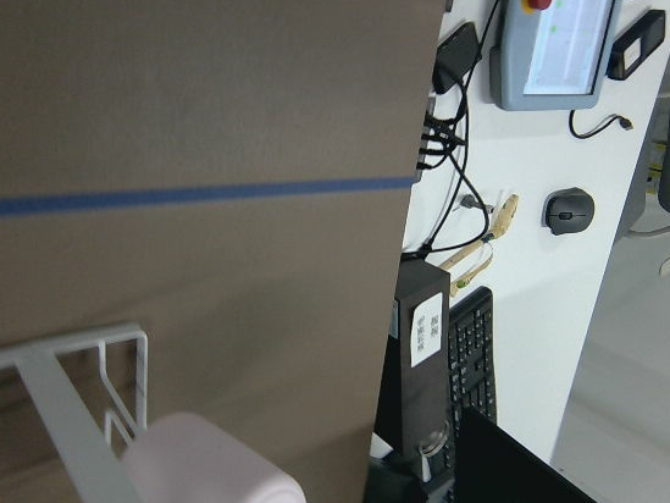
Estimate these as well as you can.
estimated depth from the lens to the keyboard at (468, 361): 32in
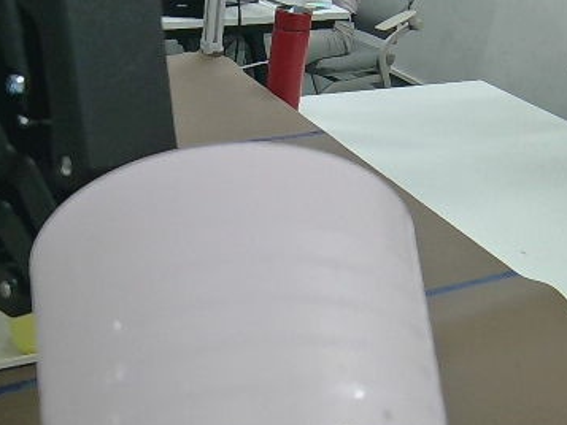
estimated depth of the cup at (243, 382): 5in
